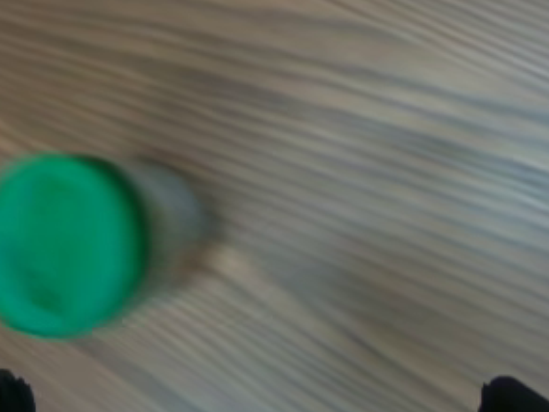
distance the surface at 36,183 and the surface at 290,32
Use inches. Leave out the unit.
5.2
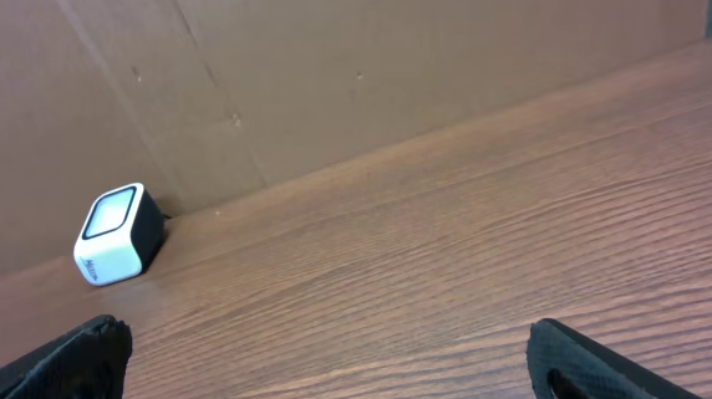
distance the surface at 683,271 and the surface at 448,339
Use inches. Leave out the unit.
6.4
